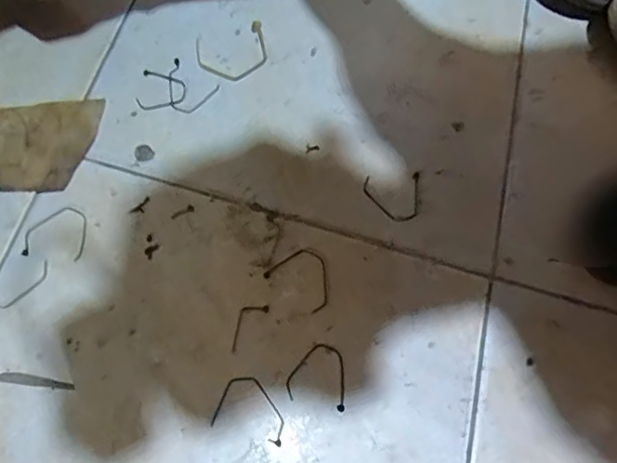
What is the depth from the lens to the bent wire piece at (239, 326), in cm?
46.2
